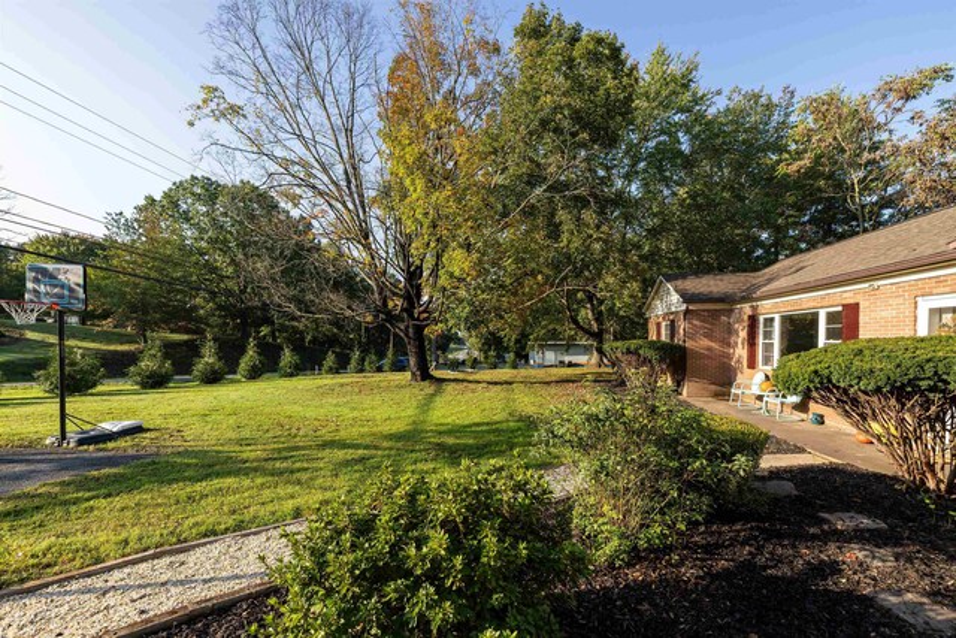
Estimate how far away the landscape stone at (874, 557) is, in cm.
287.5
